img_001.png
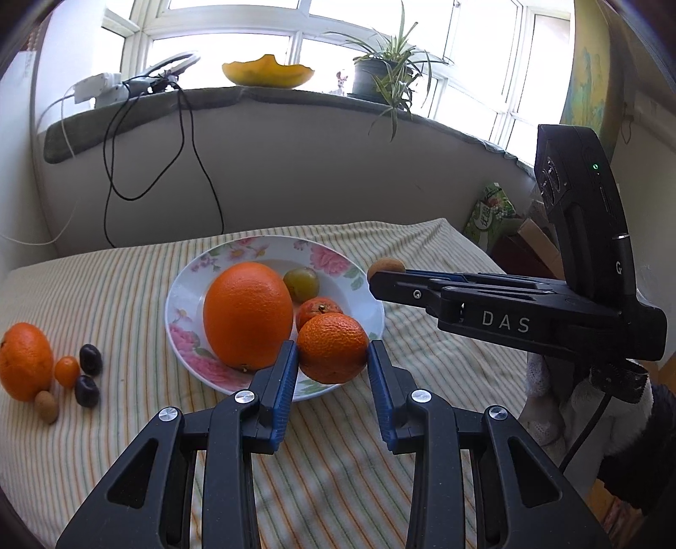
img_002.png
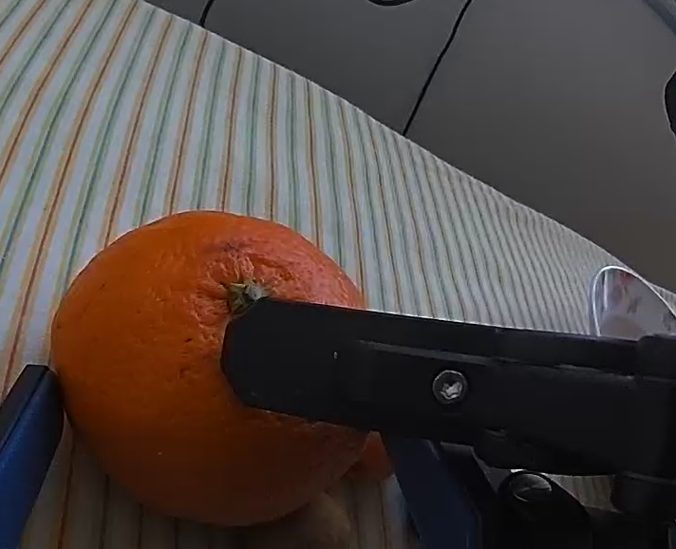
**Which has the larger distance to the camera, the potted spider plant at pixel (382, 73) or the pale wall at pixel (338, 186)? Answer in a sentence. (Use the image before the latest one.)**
Comparing how far the potted spider plant at pixel (382, 73) and the pale wall at pixel (338, 186) are from the camera, the farther is the pale wall.

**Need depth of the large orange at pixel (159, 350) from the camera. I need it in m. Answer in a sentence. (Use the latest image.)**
Seen from the camera, the large orange at pixel (159, 350) lies at a depth of 0.099 m.

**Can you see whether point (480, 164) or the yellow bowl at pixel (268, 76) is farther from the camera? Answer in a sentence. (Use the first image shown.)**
For point (480, 164) versus the yellow bowl at pixel (268, 76), the deeper object is point (480, 164).

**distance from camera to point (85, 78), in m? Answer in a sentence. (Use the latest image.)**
From the lens, point (85, 78) is about 0.191 m away.

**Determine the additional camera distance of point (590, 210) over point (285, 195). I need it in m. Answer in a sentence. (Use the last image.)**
Subtracting the depth of point (285, 195) from that of point (590, 210) gives 0.428 m.

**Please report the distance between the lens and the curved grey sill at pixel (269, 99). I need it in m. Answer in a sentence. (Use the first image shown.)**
Looking through the camera, the curved grey sill at pixel (269, 99) is about 0.366 m away.

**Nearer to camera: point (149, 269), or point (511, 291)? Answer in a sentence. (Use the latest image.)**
Between point (149, 269) and point (511, 291), the one more in the foreground is point (149, 269).

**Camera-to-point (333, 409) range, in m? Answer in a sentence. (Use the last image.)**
The camera depth at point (333, 409) is 0.086 m.

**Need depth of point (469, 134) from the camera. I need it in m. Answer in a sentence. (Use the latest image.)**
Relative to the camera, point (469, 134) sits at a depth of 0.552 m.

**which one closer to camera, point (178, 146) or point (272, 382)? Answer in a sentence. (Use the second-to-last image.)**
Comparing point (178, 146) and point (272, 382), the smaller distance from the camera belongs to point (272, 382).

